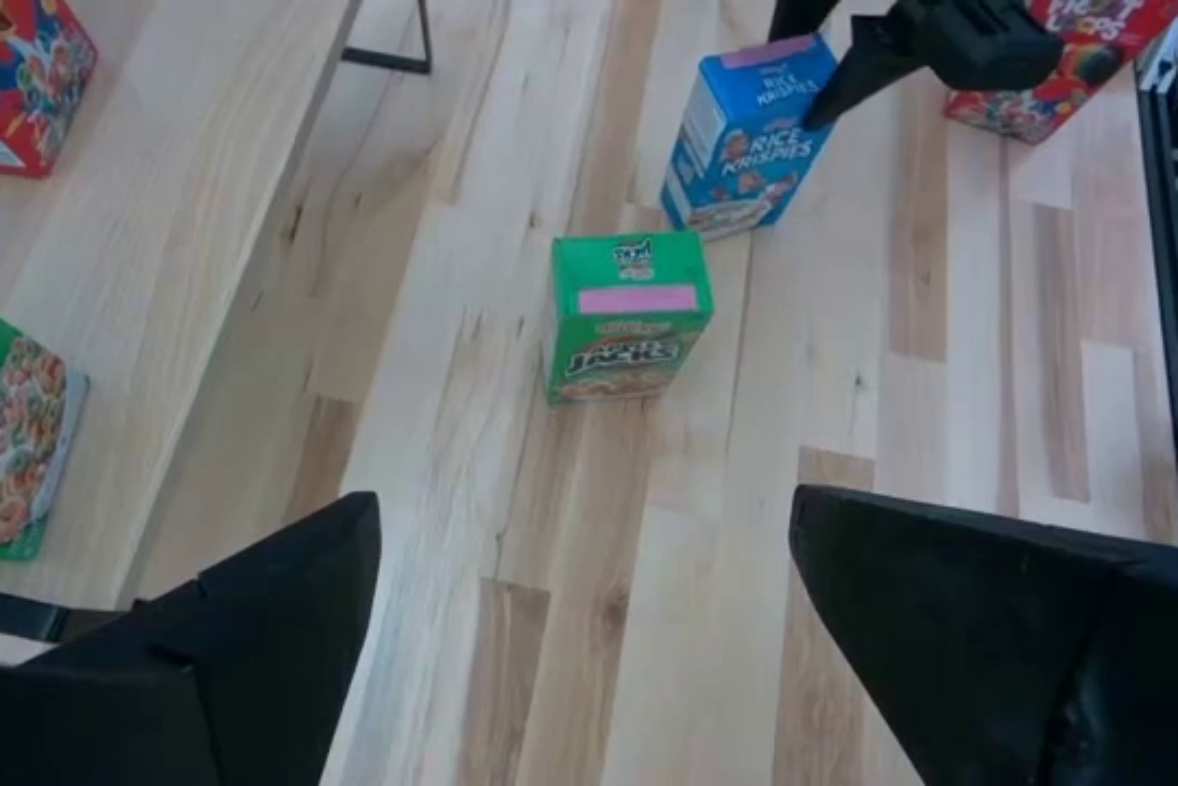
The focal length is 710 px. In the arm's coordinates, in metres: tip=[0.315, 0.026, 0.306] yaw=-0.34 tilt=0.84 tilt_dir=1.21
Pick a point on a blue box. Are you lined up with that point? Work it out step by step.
Blue box: at (747, 149)
Going straight down, the gripper lands at: (530, 702)
Offset right in the image ~ 0.118 m
Offset up in the image ~ 0.268 m
Image right, in the arm's axes = (cos(yaw), sin(yaw)) = (cos(-0.34), sin(-0.34)) = (0.943, -0.333)
Image up, in the arm's axes = (-sin(yaw), cos(yaw)) = (0.333, 0.943)
Move = offset right * image right + offset up * image up = 0.118 * (0.943, -0.333) + 0.268 * (0.333, 0.943) = (0.201, 0.213) m
Goal = tip + move = (0.315, 0.026) + (0.201, 0.213) = (0.516, 0.239) m
Length of the move = sqrt(0.201**2 + 0.213**2) = 0.293 m
Lined up (within 0.02 m)? 0.293 >= 0.02, so no
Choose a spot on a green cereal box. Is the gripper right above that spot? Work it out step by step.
Green cereal box: at (631, 284)
Going straight down, the gripper lands at: (530, 702)
Offset right in the image ~ 0.044 m
Offset up in the image ~ 0.164 m
Image right, in the arm's axes = (cos(yaw), sin(yaw)) = (cos(-0.34), sin(-0.34)) = (0.943, -0.333)
Image up, in the arm's axes = (-sin(yaw), cos(yaw)) = (0.333, 0.943)
Move = offset right * image right + offset up * image up = 0.044 * (0.943, -0.333) + 0.164 * (0.333, 0.943) = (0.096, 0.140) m
Goal = tip + move = (0.315, 0.026) + (0.096, 0.140) = (0.411, 0.166) m
Length of the move = sqrt(0.096**2 + 0.140**2) = 0.170 m
Lined up (within 0.02 m)? 0.170 >= 0.02, so no
